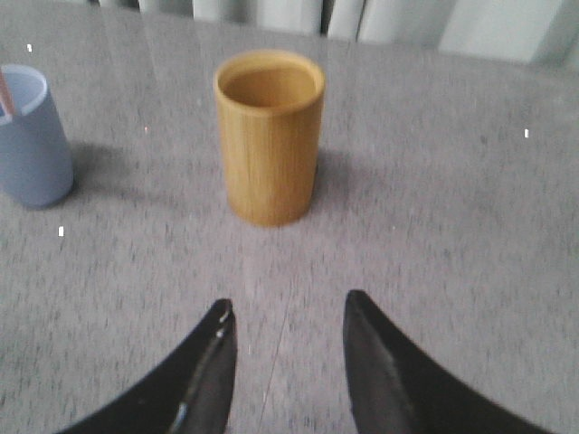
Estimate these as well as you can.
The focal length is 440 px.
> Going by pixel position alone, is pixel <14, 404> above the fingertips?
No.
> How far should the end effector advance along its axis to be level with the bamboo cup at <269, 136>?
19.7 centimeters.
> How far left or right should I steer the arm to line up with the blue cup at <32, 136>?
19.3 centimeters left.
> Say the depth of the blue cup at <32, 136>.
33.6 centimeters.
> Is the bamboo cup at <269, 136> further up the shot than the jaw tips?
Yes.
